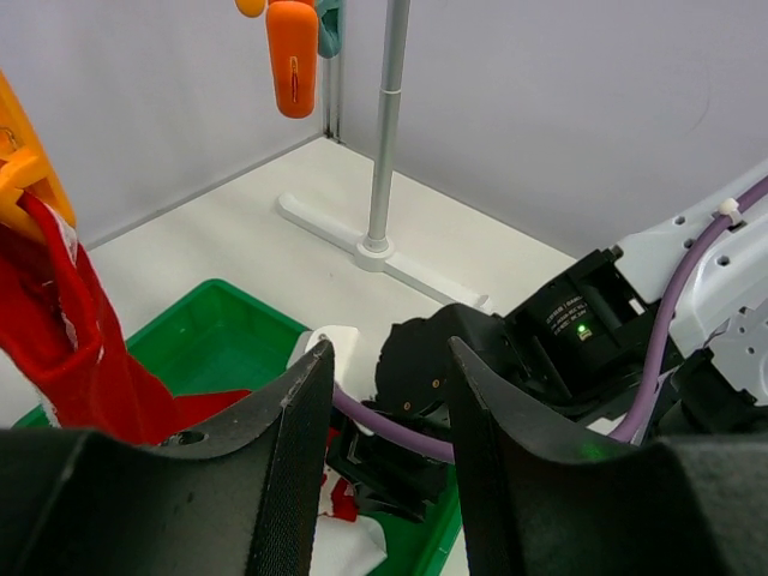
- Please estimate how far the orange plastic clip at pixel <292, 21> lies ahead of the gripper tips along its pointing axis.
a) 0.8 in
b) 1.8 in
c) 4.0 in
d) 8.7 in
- d
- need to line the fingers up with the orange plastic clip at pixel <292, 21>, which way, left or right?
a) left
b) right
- a
